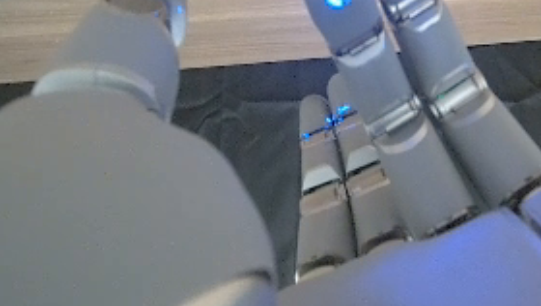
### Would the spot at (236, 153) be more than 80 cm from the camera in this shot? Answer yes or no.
No.

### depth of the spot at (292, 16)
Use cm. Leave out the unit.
43.3

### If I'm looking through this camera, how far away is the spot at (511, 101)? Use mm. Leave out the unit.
504

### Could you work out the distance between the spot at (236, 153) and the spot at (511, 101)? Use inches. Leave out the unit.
14.4

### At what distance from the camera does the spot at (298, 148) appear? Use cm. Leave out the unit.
57.4

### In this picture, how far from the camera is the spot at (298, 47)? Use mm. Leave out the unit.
529

